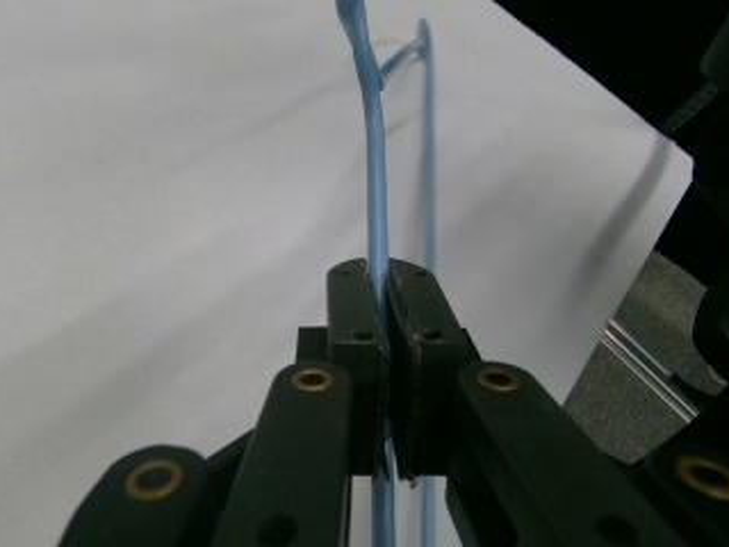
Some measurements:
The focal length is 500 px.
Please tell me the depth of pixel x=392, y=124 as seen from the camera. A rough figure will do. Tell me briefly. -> Approximately 0.27 m.
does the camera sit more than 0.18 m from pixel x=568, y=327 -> Yes
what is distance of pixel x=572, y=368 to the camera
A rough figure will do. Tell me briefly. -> Close to 0.23 m.
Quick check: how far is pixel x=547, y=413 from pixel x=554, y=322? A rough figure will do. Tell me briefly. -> Around 0.18 m.
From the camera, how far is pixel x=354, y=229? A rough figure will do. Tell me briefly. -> I'd estimate 0.22 m.
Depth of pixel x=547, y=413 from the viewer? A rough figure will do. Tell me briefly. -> Roughly 0.07 m from the viewpoint.
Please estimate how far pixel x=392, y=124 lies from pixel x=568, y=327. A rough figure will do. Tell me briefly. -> About 0.13 m, straight-line.
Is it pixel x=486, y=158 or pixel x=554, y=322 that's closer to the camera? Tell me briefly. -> I'd say pixel x=554, y=322.
